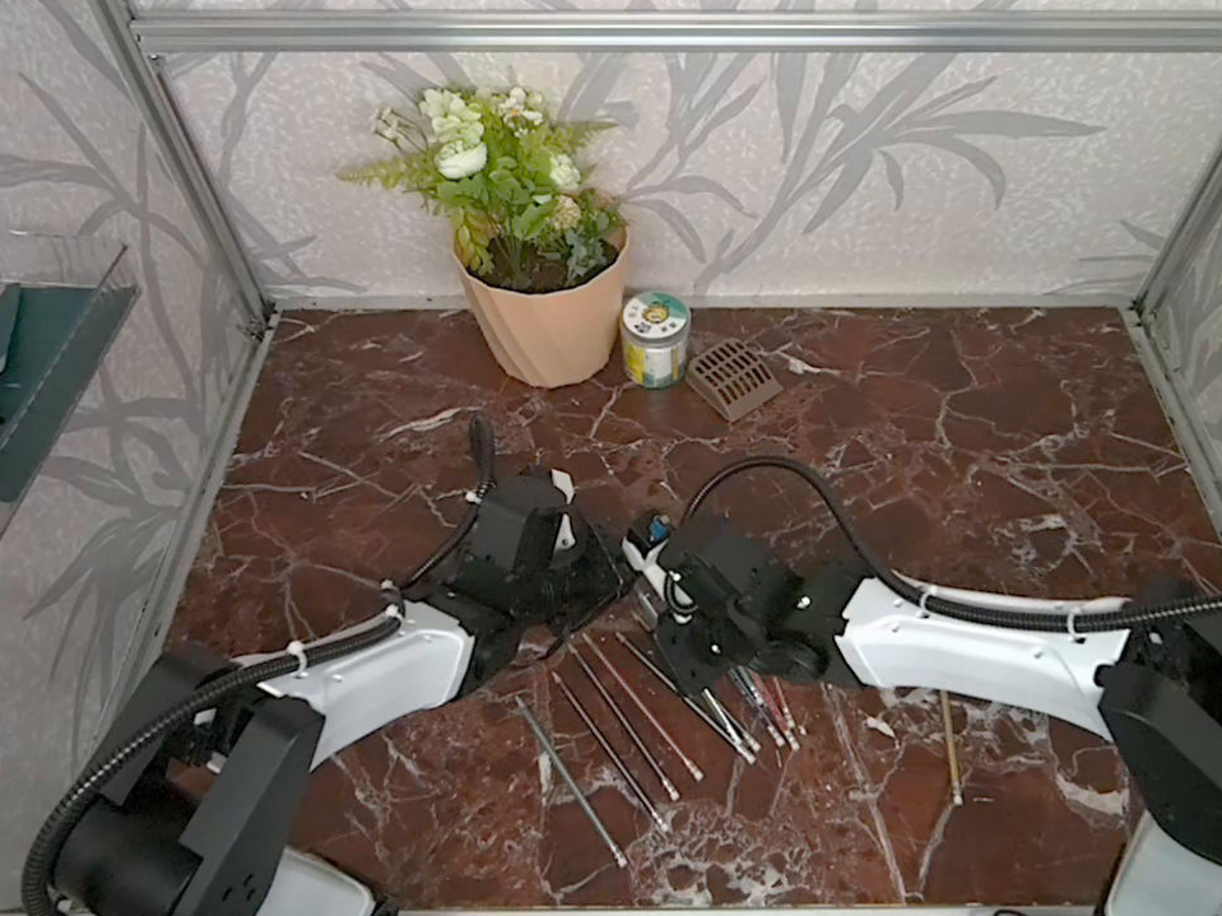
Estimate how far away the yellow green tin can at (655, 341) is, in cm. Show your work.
Opposite edges: (655, 293), (655, 389)
True span ≈ 11.4 cm
Apparent span = 389 − 293 = 96 px
Focal length ≈ 940 px
Distance = focal length × true span / apparent span = 940 × 11.4 / 96 = 111.6 cm
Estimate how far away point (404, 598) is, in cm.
66.2
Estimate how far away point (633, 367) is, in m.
1.127
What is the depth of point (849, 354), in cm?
118.6
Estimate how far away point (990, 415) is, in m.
1.121
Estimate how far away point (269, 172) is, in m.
1.114
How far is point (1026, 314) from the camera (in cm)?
122.9
